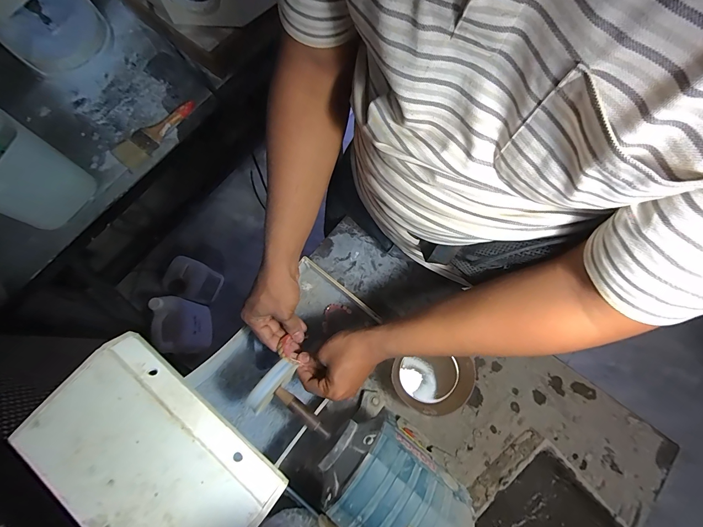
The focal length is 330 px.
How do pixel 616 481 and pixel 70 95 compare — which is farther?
pixel 70 95

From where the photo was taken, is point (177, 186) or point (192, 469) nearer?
point (192, 469)

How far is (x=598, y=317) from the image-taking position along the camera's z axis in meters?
0.280

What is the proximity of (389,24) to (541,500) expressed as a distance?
672 millimetres

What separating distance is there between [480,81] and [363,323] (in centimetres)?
43.5

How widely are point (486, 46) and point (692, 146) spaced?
0.422 feet

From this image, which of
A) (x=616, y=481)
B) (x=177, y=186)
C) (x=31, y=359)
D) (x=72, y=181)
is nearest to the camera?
(x=616, y=481)

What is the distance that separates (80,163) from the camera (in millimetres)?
681

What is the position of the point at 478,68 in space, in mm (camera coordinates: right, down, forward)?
(91, -139, 234)

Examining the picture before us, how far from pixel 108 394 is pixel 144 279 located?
1.274 m

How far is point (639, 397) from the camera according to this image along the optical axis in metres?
1.240

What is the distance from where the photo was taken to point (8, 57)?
77.8 centimetres

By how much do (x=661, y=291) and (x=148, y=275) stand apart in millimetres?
1557

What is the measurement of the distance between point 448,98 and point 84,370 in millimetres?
366

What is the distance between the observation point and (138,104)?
74.5 centimetres

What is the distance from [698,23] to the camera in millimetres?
141

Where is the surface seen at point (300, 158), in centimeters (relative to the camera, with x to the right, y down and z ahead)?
(-6.2, -12.8, 40.1)

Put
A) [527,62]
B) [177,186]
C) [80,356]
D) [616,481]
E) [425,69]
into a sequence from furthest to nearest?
1. [177,186]
2. [80,356]
3. [616,481]
4. [425,69]
5. [527,62]

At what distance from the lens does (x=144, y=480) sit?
0.810ft

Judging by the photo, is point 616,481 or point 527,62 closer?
point 527,62

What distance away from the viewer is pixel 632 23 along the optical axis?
6.11 inches

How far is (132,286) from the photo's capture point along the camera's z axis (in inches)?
51.87

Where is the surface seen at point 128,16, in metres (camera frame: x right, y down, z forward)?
(-0.552, -0.613, 0.814)
